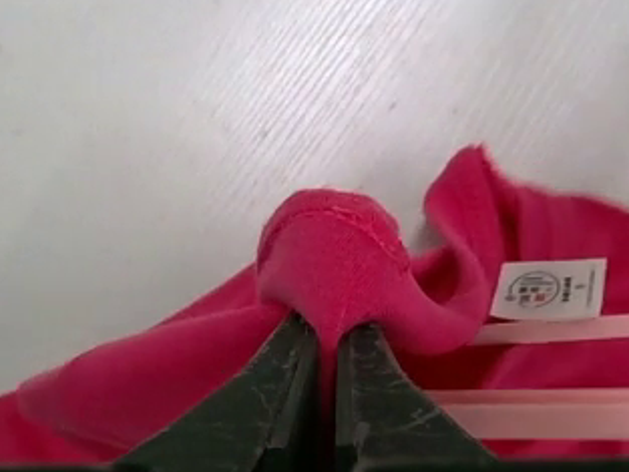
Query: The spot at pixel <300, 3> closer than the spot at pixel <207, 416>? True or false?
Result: False.
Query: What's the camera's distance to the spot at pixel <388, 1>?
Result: 34.7 centimetres.
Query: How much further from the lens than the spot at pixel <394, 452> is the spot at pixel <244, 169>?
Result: 26.6 centimetres.
